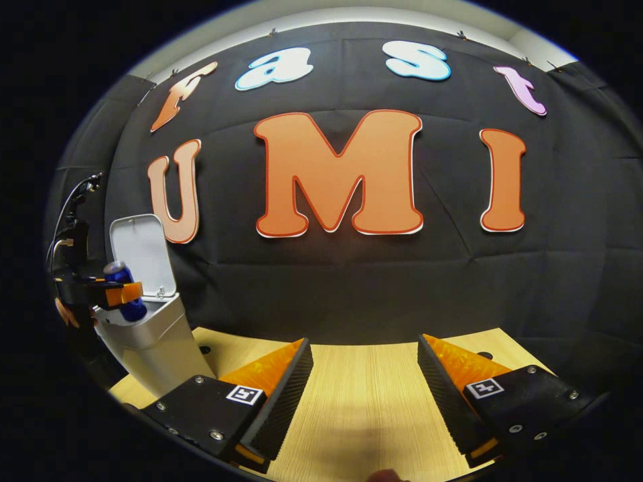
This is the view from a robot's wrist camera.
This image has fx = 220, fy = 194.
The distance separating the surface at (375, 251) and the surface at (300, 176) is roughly 0.236 m.
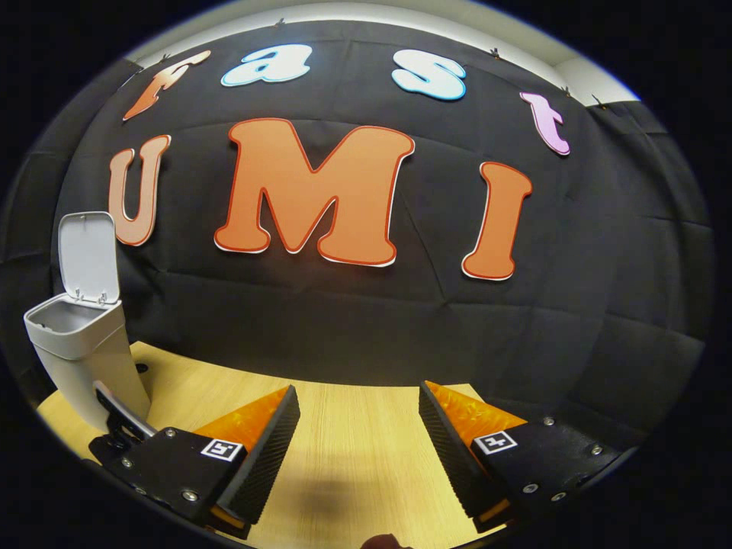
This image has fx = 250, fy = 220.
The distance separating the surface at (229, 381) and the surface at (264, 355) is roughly 0.138 m.
